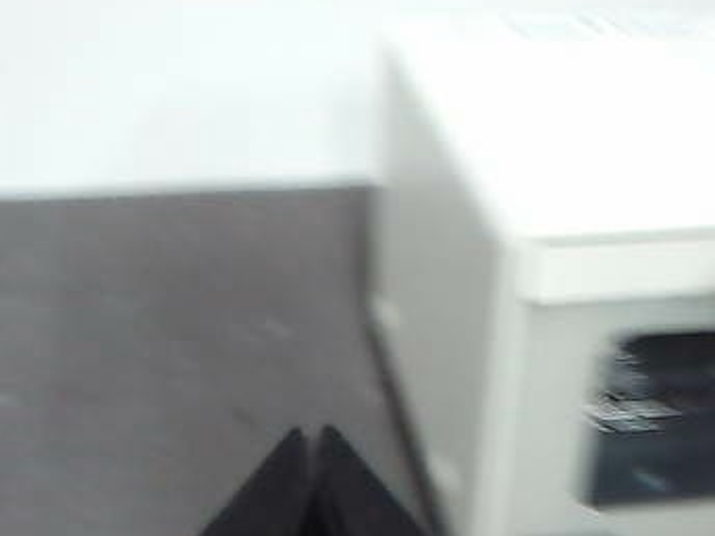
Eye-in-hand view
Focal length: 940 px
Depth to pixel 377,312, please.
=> 58.2 centimetres
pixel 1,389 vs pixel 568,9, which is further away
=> Pixel 568,9
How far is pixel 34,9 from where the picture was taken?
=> 67.3 centimetres
